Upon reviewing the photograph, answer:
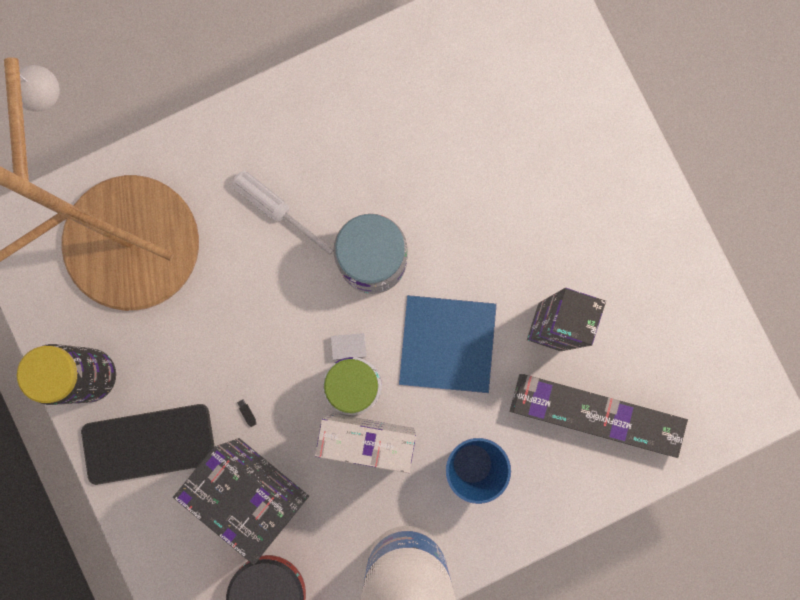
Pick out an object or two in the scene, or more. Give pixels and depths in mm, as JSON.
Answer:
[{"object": "block", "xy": [348, 346], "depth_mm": 1157}]

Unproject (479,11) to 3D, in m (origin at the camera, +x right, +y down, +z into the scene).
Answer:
(0.093, -0.338, 1.205)

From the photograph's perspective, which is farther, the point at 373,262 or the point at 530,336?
the point at 530,336

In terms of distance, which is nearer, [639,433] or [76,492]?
[639,433]

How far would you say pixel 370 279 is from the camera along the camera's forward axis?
1070 mm

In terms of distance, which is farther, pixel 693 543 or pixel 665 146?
pixel 693 543

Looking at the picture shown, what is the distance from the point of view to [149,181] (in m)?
1.175

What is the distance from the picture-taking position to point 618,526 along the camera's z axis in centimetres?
180.0

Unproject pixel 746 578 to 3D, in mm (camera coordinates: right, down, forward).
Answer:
(604, 486, 1793)

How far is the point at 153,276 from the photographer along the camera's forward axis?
1166 millimetres

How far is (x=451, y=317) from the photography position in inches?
46.16

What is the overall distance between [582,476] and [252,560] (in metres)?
0.390

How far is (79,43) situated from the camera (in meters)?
1.870

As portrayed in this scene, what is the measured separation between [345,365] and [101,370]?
0.877 ft

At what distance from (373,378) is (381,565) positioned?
20.6 cm

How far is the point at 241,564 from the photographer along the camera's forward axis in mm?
1154

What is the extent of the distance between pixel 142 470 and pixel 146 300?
19.1 centimetres

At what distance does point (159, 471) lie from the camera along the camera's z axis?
1.155m
